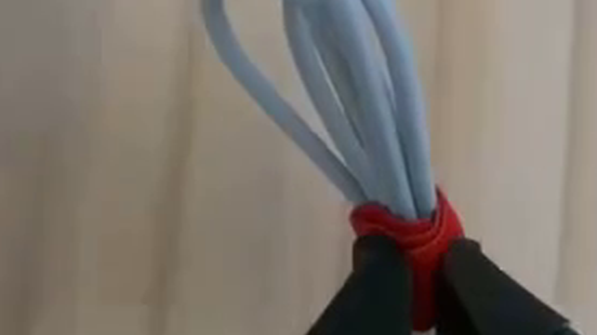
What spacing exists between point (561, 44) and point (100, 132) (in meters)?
0.119

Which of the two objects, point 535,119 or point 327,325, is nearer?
point 327,325

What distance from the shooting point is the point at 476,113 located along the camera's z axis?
0.575ft

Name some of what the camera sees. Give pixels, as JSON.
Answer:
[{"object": "red tie", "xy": [409, 230]}]

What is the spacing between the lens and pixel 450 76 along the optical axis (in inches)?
6.82

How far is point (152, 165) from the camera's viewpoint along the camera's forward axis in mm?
153

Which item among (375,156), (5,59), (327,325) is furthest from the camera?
(5,59)

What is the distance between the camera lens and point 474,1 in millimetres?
175

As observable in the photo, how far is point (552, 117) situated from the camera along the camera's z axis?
0.597ft

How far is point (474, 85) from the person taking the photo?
17.5 centimetres

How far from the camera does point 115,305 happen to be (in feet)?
0.498

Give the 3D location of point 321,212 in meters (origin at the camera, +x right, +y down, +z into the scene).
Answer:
(0.006, 0.011, 0.164)

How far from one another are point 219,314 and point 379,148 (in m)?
0.071

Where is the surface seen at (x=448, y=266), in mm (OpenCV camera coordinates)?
(20, 13, 92)

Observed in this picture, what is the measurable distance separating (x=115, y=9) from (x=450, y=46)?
0.263 ft

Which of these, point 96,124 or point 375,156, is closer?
point 375,156

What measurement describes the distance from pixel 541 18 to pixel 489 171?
44mm

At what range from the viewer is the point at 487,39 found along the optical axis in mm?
176
